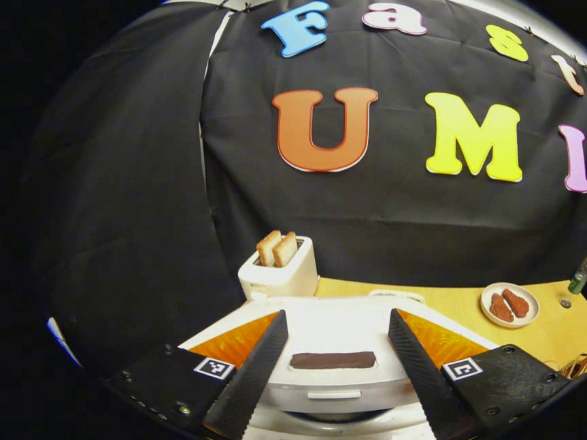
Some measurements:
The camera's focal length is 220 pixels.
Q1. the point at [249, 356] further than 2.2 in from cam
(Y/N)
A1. Y

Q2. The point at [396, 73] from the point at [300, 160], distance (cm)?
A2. 40.9 cm

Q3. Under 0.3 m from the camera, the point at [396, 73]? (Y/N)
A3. N

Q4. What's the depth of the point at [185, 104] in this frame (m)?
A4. 0.543 m

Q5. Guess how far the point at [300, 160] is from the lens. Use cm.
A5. 60.2 cm

